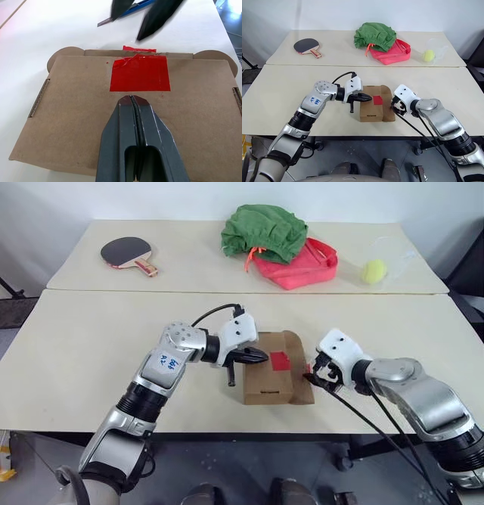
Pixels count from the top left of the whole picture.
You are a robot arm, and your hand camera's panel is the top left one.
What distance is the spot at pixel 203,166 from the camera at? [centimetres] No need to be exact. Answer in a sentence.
Relative to the camera, the spot at pixel 203,166 sits at a depth of 8 centimetres.

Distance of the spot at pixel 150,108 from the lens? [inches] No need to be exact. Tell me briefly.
The depth of the spot at pixel 150,108 is 3 inches.

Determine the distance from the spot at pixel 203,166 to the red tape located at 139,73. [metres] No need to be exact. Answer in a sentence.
Taking depth into account, the spot at pixel 203,166 and the red tape located at 139,73 are 0.07 metres apart.

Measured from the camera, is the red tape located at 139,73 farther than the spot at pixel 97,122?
yes

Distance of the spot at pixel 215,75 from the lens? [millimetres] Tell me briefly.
The spot at pixel 215,75 sits 115 millimetres from the camera.

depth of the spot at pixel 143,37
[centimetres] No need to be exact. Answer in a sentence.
The estimated depth of the spot at pixel 143,37 from the camera is 14 centimetres.

